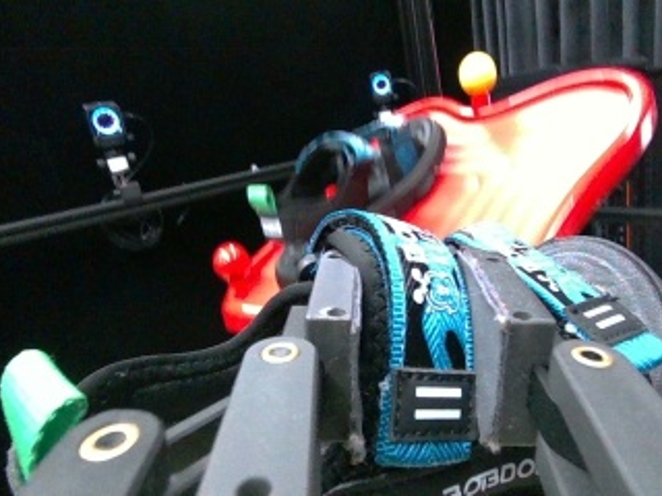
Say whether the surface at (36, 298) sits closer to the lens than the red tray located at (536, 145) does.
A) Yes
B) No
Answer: B) No
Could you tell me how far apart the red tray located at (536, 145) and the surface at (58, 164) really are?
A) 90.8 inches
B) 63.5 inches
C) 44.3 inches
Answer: C) 44.3 inches
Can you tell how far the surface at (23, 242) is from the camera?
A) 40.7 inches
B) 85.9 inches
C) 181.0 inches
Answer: A) 40.7 inches
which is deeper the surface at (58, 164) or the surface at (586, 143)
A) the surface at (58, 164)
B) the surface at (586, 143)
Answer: A) the surface at (58, 164)
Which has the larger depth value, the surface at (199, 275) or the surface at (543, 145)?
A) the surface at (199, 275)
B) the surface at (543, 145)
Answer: A) the surface at (199, 275)
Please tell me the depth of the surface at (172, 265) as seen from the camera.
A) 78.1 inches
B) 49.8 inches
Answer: B) 49.8 inches
